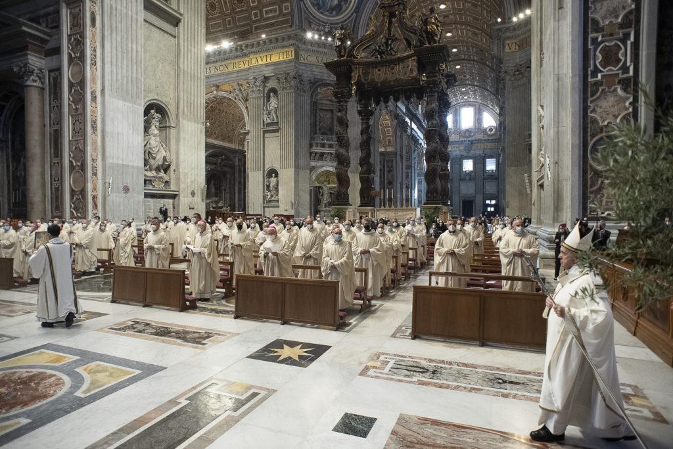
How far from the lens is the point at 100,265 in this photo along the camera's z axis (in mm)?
12773

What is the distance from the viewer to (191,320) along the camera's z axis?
7223mm

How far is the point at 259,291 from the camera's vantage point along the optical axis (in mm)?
7211

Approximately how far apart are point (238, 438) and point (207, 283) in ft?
19.4

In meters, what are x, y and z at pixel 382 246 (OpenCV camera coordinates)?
(1.04, 0.51, 9.48)

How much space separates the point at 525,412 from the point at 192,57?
19.8 m

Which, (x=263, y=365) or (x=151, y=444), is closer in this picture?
(x=151, y=444)

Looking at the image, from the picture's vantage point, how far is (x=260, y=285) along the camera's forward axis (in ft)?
23.7

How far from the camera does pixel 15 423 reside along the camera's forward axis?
3721mm

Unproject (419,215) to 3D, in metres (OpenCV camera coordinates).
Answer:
(5.06, -0.56, 25.42)

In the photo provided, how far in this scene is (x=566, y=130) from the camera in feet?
33.5

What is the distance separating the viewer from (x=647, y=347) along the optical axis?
562 cm

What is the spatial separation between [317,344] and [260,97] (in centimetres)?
2559

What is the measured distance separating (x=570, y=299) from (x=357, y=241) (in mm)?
6597

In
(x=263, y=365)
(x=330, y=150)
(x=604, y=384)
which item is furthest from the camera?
(x=330, y=150)

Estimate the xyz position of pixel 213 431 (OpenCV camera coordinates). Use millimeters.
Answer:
(-1050, 1763, 3559)

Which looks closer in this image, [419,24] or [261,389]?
[261,389]

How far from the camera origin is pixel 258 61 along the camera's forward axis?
95.0 feet

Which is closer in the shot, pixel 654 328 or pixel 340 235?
pixel 654 328

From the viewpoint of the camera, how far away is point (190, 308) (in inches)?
316

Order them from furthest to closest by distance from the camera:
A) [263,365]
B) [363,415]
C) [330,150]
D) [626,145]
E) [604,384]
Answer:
[330,150], [263,365], [363,415], [604,384], [626,145]

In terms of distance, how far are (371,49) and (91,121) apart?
47.0 ft

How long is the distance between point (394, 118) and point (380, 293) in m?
32.1
